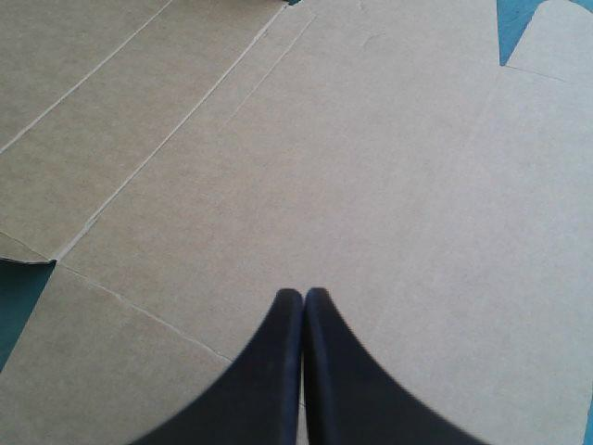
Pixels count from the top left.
[request] Given point (465, 418) and point (376, 422), return the one closer to the camera.
[reply] point (376, 422)
[request] Length of the straight line joining point (275, 389) and point (465, 418) (inches)? Just the number.
[reply] 7.0
[request] Depth ordering question: point (406, 107) in front of point (582, 355) relative to the camera?
[reply] no
[request] distance from point (490, 337) to point (582, 355) (inches)? Just the number.
[reply] 1.7
